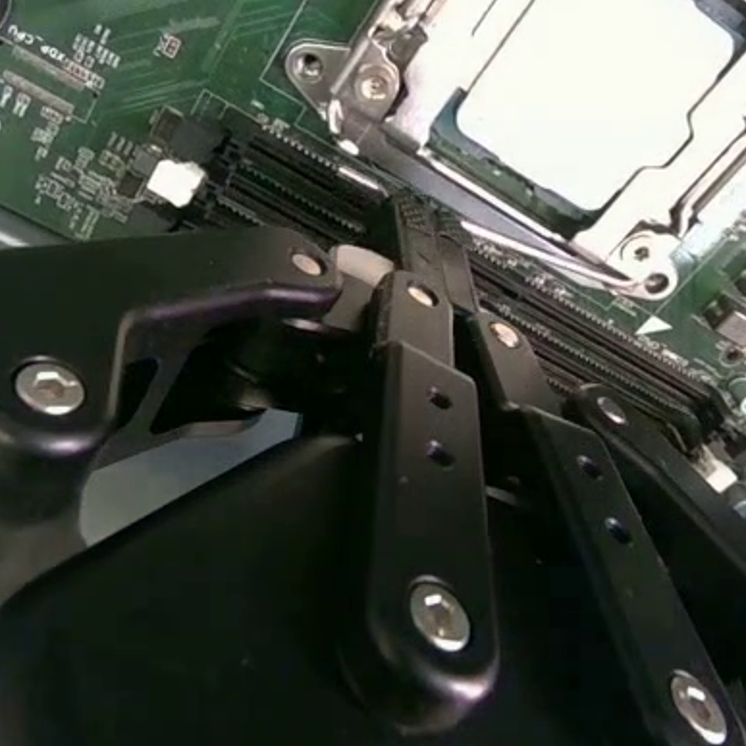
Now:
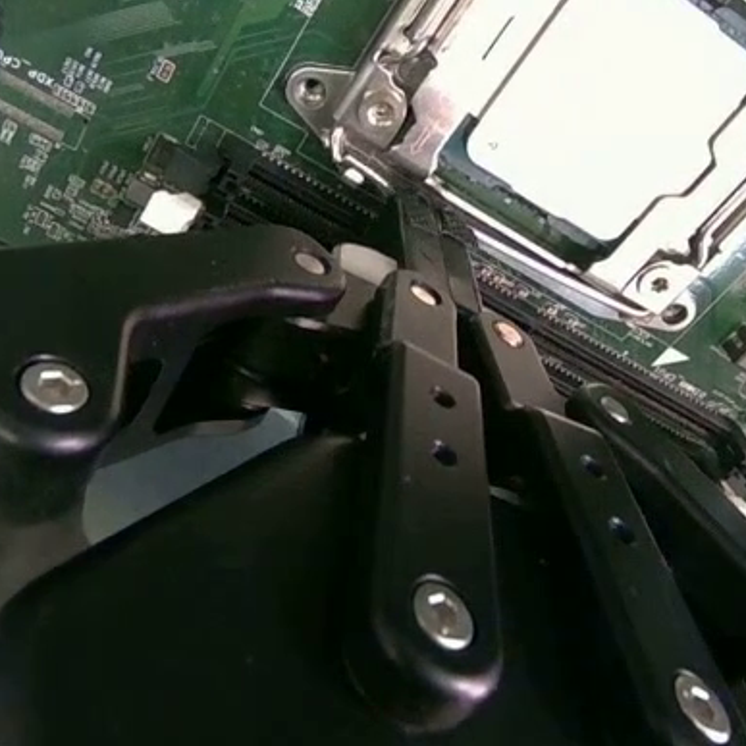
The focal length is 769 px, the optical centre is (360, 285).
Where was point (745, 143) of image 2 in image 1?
[721, 117]
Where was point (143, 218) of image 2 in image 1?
[149, 187]
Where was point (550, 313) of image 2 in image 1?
[537, 282]
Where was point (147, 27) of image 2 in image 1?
[153, 5]
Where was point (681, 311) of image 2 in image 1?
[663, 280]
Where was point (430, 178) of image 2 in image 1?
[422, 149]
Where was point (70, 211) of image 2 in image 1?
[79, 182]
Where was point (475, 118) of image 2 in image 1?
[464, 92]
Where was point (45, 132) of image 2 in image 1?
[56, 105]
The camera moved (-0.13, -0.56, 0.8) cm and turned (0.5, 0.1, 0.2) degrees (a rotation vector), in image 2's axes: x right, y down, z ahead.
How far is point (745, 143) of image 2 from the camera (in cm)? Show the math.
Match in image 1: (721, 117)
Lens distortion: small
With the camera's turn undone = (721, 117) rotated by (-0.5, -0.1, -0.2) degrees = (718, 123)
Disparity in x = 718 − 745 = -27 px
Pixels from centre = 718 − 360 = 358 px
Depth = (focal length × move right − pixels from centre × move ahead) ÷ disparity = (769 × (-0.13) − 358 × 0.8) ÷ (-27) = (-99.97 − 286.4) ÷ (-27) = -386.37 ÷ (-27) = 14.3 cm
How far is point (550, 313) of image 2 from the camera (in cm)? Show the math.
Match in image 1: (537, 282)
Lens distortion: small
With the camera's turn undone = (537, 282) rotated by (-0.5, -0.1, -0.2) degrees = (536, 288)
Disparity in y = 288 − 313 = -25 px
Pixels from centre = 288 − 285 = 3 px
Depth = (focal length × move down − pixels from centre × move ahead) ÷ disparity = (769 × (-0.56) − 3 × 0.8) ÷ (-25) = (-430.64 − 2.4) ÷ (-25) = -433.04 ÷ (-25) = 17.3 cm
